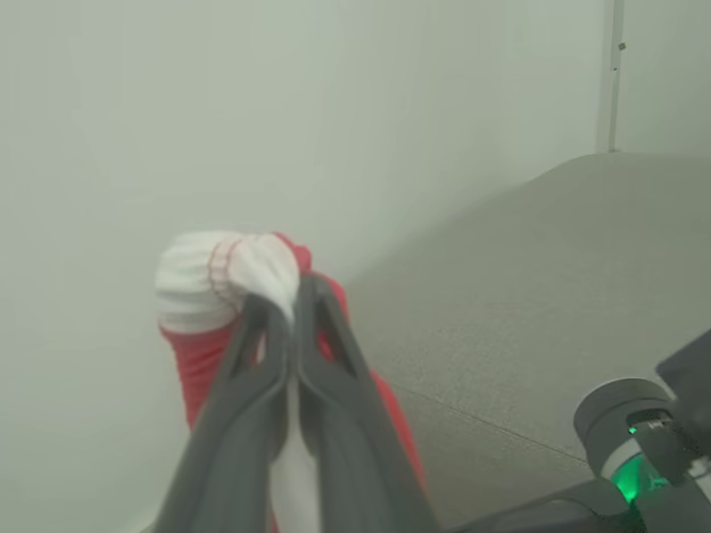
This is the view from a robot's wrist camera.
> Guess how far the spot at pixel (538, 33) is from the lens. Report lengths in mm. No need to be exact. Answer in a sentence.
The z-distance from the camera to the spot at pixel (538, 33) is 1392 mm.
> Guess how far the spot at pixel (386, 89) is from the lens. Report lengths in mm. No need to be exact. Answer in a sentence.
The picture puts the spot at pixel (386, 89) at a depth of 968 mm.
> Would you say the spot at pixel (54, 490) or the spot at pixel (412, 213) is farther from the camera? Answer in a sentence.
Measured from the camera, the farther of the spot at pixel (54, 490) and the spot at pixel (412, 213) is the spot at pixel (412, 213).
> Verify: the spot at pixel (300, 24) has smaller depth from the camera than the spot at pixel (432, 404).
no
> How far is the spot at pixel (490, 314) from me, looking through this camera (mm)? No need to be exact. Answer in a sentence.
The distance between the lens and the spot at pixel (490, 314) is 676 mm.
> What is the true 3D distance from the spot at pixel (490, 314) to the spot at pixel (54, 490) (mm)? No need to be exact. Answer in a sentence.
The vector from the spot at pixel (490, 314) to the spot at pixel (54, 490) has a length of 574 mm.
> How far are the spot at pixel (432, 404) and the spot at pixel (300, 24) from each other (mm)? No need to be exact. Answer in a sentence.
A straight line from the spot at pixel (432, 404) to the spot at pixel (300, 24) would be 561 mm long.
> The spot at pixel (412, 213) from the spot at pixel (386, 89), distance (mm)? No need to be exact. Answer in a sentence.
The segment joining the spot at pixel (412, 213) and the spot at pixel (386, 89) has a length of 267 mm.
